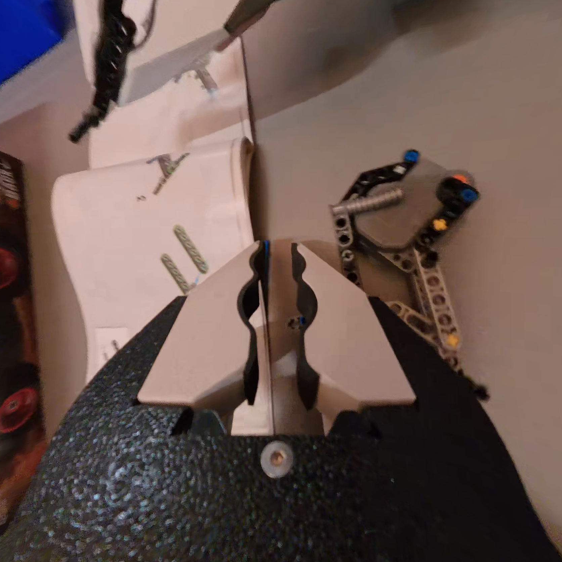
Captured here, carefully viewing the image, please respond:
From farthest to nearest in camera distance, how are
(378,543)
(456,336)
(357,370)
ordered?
(456,336) > (357,370) > (378,543)

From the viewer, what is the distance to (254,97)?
18.3cm

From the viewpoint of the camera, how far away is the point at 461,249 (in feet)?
0.477

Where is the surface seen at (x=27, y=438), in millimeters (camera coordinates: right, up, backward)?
(-168, -104, -182)

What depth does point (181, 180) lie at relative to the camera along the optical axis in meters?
0.154

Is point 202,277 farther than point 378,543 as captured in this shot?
Yes

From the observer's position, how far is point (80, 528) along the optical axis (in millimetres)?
43

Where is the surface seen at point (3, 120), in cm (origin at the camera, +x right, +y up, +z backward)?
(-24.8, 14.4, -23.6)

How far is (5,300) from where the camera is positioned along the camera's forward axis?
18.9cm

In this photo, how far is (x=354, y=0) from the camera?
0.174m

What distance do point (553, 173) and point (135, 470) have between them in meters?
0.211

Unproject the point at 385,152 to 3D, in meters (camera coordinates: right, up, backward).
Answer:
(0.063, 0.077, -0.160)

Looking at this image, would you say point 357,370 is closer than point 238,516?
No

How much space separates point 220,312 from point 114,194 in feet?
0.414

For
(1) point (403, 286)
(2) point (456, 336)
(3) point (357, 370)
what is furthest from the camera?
(1) point (403, 286)

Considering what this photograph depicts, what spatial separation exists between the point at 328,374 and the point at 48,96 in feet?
1.056

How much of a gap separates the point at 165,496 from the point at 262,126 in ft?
0.639

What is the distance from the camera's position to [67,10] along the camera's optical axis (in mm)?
233

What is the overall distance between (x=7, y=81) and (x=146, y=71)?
0.807 feet

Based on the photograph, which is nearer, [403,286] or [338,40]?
[403,286]

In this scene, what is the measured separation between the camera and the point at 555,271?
135 millimetres

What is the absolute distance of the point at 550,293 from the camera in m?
0.135

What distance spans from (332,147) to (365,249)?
71 millimetres
